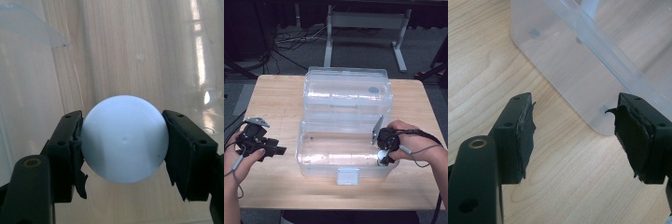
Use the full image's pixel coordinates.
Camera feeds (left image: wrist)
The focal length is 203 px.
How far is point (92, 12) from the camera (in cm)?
15.3
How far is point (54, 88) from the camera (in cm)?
16.5
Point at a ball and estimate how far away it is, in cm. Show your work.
Pixel: (124, 144)
Endpoints: (125, 95), (125, 182)
Size in pixels = 182 - 95 = 87 px
Physical size ≈ 3.9 cm
Distance = focal length * physical size / size in pixels = 203 * 3.9 / 87 = 9.1 cm
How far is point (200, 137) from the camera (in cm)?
7.5
